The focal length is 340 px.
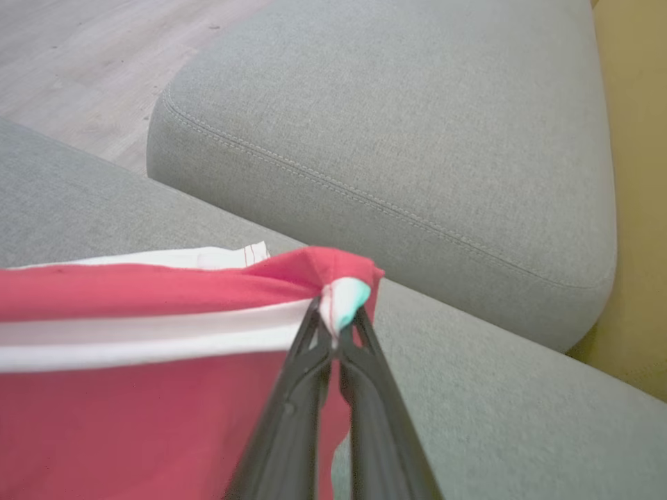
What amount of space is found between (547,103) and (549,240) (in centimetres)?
27.0

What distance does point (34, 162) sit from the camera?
26.6 cm

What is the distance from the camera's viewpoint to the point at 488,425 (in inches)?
8.03

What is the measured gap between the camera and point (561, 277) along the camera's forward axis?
34.8 centimetres

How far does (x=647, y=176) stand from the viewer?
45.2 centimetres

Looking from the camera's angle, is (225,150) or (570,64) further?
(570,64)

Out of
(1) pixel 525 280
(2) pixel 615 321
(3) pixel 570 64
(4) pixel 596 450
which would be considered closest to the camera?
(4) pixel 596 450

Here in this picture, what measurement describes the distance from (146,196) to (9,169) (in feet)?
0.338

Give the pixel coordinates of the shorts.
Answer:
[60,389]

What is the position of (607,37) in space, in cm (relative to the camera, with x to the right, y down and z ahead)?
(60.6, -47.1, 76.9)

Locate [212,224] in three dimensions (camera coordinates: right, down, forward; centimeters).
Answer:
(-9.4, -2.0, 27.0)

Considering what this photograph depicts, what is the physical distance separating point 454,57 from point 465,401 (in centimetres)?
49.3

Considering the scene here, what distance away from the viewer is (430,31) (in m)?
0.555

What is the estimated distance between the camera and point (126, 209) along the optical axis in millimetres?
255

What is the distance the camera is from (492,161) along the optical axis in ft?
1.295

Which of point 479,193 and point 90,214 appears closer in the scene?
point 90,214

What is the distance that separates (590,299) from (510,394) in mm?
202

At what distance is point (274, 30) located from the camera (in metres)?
0.493
